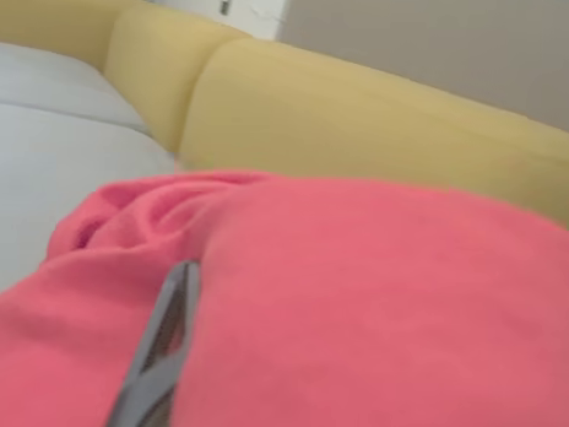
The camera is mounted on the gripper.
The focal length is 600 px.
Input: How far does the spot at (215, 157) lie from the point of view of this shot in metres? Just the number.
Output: 1.47
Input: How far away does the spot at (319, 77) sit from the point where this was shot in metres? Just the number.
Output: 1.19
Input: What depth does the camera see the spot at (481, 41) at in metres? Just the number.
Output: 1.24
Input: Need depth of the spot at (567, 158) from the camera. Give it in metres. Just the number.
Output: 0.80
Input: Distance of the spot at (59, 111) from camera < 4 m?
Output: Yes
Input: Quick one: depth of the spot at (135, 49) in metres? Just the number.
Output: 2.25
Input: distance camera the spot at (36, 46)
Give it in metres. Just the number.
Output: 2.61
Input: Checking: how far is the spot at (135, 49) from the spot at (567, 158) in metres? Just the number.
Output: 1.81
